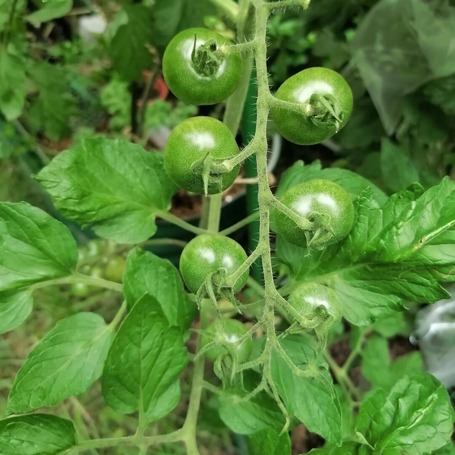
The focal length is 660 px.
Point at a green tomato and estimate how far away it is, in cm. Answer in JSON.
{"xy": [313, 105], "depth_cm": 20.2}
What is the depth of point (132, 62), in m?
0.389
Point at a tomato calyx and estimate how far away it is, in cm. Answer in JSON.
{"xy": [217, 291], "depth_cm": 20.6}
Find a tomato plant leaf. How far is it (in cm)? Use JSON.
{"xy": [110, 188], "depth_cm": 27.2}
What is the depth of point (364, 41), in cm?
40.4
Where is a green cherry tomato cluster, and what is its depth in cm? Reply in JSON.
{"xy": [214, 145], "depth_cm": 21.1}
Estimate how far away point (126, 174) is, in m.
0.277
